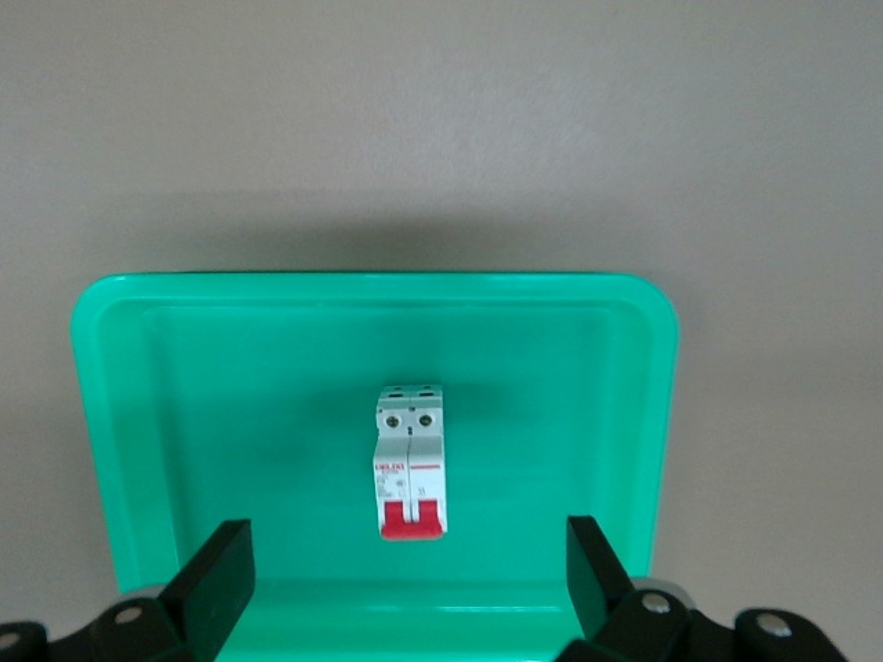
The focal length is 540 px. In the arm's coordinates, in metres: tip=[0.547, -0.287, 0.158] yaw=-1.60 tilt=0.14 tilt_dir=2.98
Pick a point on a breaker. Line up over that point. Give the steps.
Breaker: at (409, 454)
Spot straight below the gripper: (428, 364)
Offset right in the picture ≈ -0.008 m
Offset up in the picture ≈ -0.028 m
Picture right, in the arm's axes = (cos(yaw), sin(yaw)) = (cos(-1.60), sin(-1.60)) = (-0.029, -1.000)
Picture up, in the arm's axes = (-sin(yaw), cos(yaw)) = (1.000, -0.029)
Move = offset right · picture right + offset up · picture up = -0.008 · (-0.029, -1.000) + (-0.028) · (1.000, -0.029) = (-0.028, 0.009) m
New position = tip + move = (0.547, -0.287) + (-0.028, 0.009) = (0.519, -0.278) m
Distance to move = √((-0.028)² + 0.009²) = 0.029 m
Lined up to begin with (within 0.02 m)? 0.029 ≥ 0.02, so no
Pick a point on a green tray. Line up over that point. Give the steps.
Green tray: at (231, 385)
Spot straight below the gripper: (428, 364)
Offset right in the picture ≈ -0.121 m
Offset up in the picture ≈ -0.014 m
Picture right, in the arm's axes = (cos(yaw), sin(yaw)) = (cos(-1.60), sin(-1.60)) = (-0.029, -1.000)
Picture up, in the arm's axes = (-sin(yaw), cos(yaw)) = (1.000, -0.029)
Move = offset right · picture right + offset up · picture up = -0.121 · (-0.029, -1.000) + (-0.014) · (1.000, -0.029) = (-0.010, 0.121) m
New position = tip + move = (0.547, -0.287) + (-0.010, 0.121) = (0.537, -0.166) m
Distance to move = √((-0.010)² + 0.121²) = 0.121 m
Lined up to begin with (within 0.02 m)? 0.121 ≥ 0.02, so no
